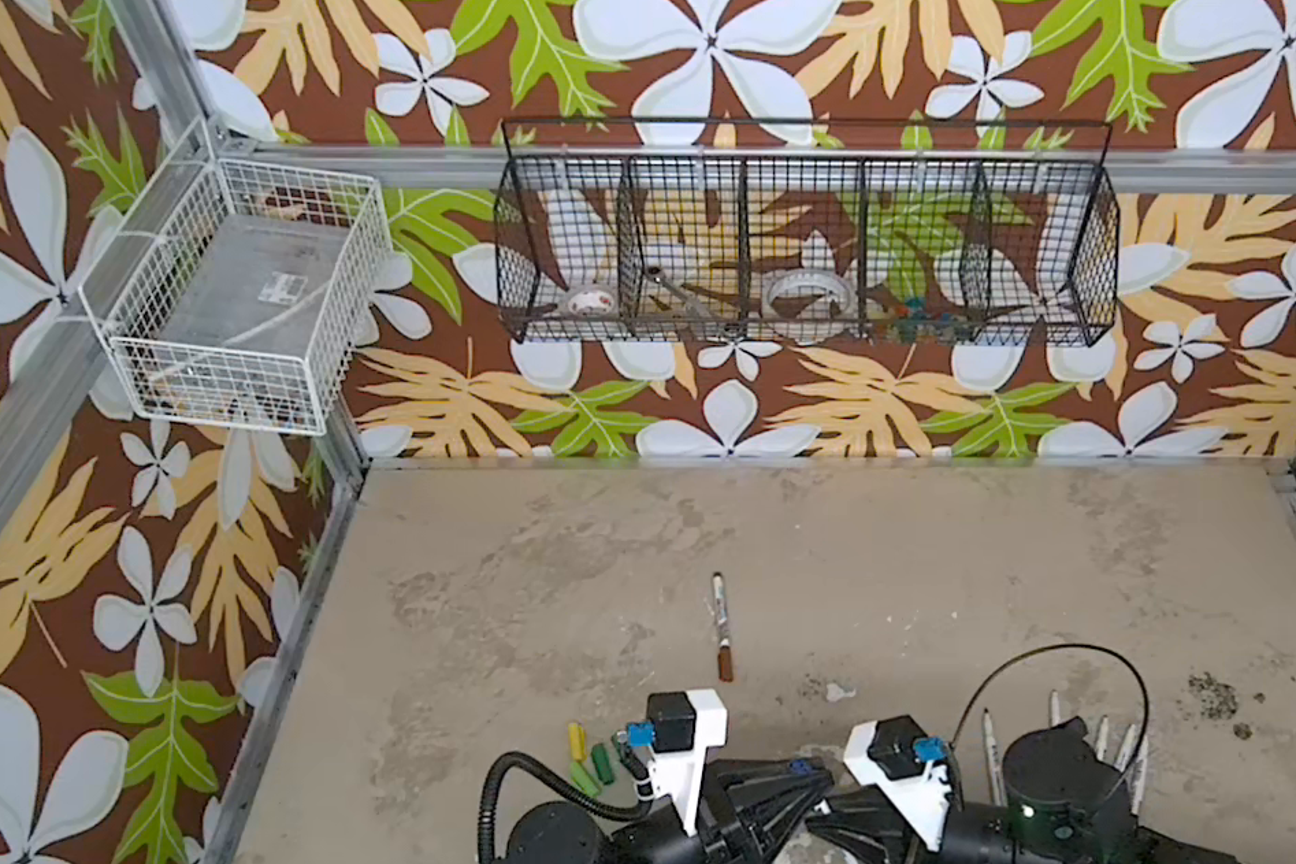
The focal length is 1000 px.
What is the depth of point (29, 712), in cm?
72.7
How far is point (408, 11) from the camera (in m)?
0.85
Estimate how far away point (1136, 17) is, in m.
0.85
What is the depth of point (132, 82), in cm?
85.5
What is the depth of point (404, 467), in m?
1.25
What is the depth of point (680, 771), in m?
0.65
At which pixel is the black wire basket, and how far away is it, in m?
(747, 229), 0.983 m
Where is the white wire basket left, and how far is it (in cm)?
(242, 297), 86.9 cm
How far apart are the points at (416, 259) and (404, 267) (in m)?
0.02
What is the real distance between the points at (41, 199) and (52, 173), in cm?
2.3
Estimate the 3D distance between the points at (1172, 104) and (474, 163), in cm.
64.6
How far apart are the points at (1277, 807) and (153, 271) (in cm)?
109.9
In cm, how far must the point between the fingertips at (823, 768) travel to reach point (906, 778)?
9.4
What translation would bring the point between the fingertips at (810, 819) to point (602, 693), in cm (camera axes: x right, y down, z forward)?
-20.4, -5.6, 28.6
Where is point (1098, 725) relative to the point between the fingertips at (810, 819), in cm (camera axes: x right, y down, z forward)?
29.5, -2.8, 26.1
